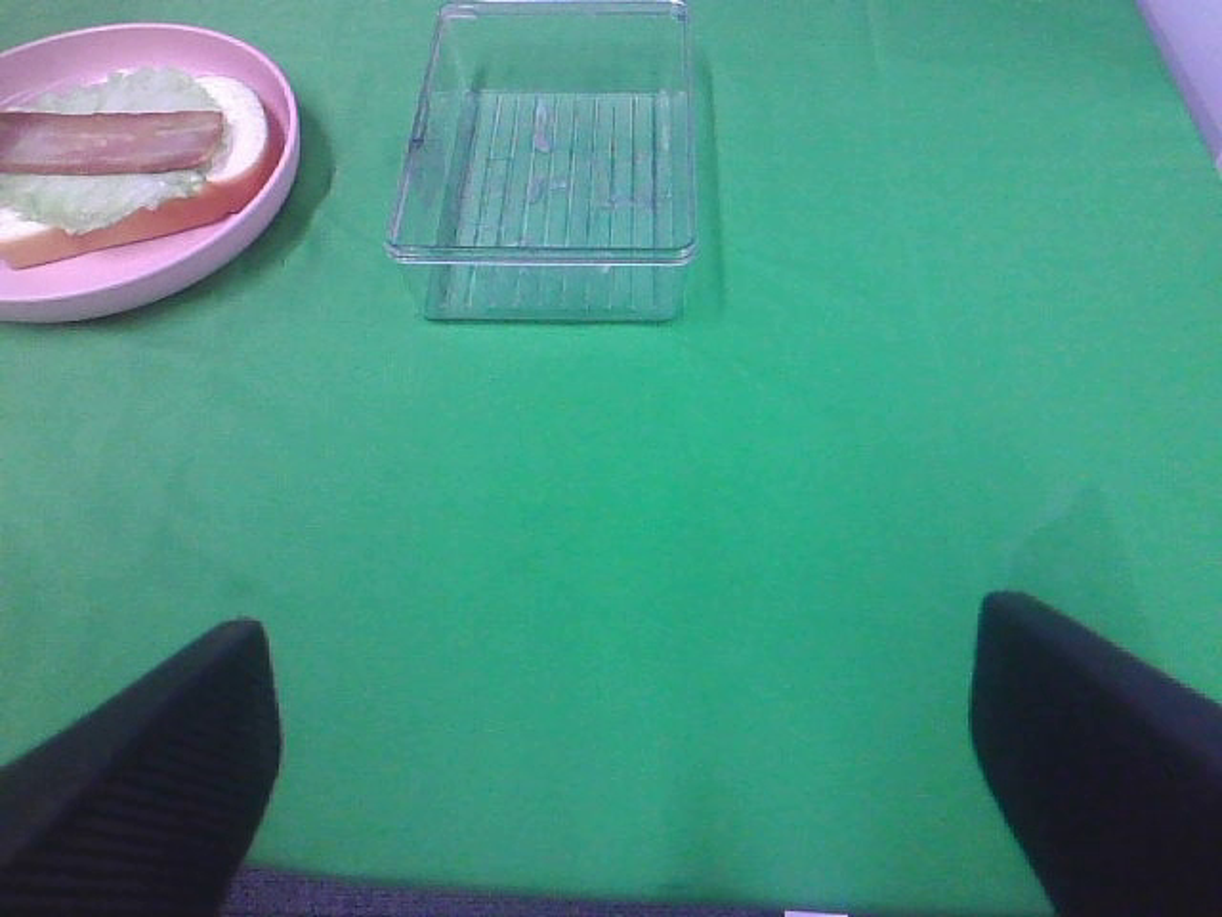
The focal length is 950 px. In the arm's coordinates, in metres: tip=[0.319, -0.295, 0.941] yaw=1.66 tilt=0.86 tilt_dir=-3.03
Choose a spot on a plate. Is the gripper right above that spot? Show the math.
Plate: at (107, 281)
Going straight down, the gripper lands at: (607, 844)
Offset right in the picture: about -0.220 m
Offset up in the picture: about 0.228 m
Picture right, in the arm's axes = (cos(yaw), sin(yaw)) = (cos(1.66), sin(1.66)) = (-0.089, 0.996)
Picture up, in the arm's axes = (-sin(yaw), cos(yaw)) = (-0.996, -0.089)
Move = offset right * picture right + offset up * picture up = -0.220 * (-0.089, 0.996) + 0.228 * (-0.996, -0.089) = (-0.208, -0.239) m
New position = tip + move = (0.319, -0.295) + (-0.208, -0.239) = (0.111, -0.534) m
Distance to move = sqrt((-0.208)^2 + (-0.239)^2) = 0.317 m
Lined up (within 0.02 m)? 0.317 >= 0.02, so no
